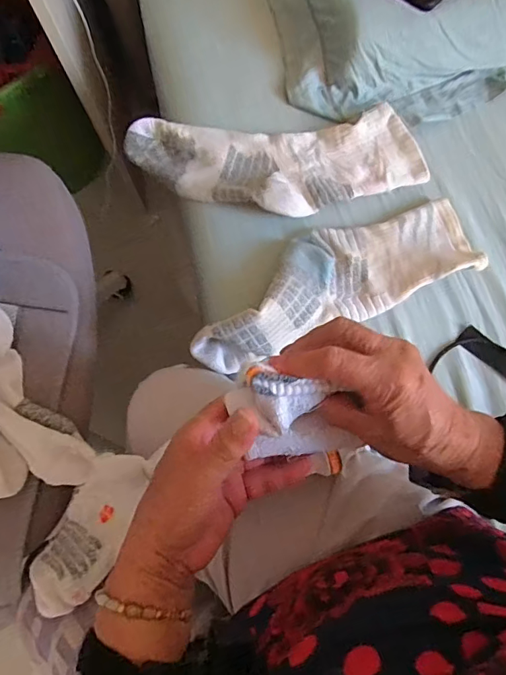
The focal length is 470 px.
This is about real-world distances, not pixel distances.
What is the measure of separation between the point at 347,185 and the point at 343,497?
1.172 ft

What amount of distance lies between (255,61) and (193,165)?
191 mm

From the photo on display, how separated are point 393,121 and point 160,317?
65.8 centimetres

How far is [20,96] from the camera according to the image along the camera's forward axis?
0.819m

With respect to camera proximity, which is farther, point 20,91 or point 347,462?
point 20,91

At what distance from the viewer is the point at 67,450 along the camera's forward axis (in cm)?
47.1

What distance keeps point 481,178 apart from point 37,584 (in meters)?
0.658

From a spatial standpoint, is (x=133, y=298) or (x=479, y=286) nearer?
(x=479, y=286)

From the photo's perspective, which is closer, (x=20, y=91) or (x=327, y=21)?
(x=327, y=21)

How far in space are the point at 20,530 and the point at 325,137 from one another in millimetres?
555

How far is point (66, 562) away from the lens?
44.4cm

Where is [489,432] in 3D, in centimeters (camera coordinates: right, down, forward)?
(15.7, 6.3, 30.9)

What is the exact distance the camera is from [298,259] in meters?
0.507

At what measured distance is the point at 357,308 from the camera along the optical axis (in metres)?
0.514

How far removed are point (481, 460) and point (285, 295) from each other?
24.6 cm

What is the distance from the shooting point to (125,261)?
102.1cm

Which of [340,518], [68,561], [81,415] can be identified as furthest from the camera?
[81,415]

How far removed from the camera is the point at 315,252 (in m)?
0.516

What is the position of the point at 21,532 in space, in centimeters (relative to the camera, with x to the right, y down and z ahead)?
(-23.4, 19.7, 47.2)

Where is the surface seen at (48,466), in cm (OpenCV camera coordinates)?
(-20.4, 12.9, 46.6)

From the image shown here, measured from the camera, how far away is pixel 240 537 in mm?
405

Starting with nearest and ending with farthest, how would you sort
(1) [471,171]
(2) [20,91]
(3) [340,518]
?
(3) [340,518]
(1) [471,171]
(2) [20,91]

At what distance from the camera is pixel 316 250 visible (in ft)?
1.698
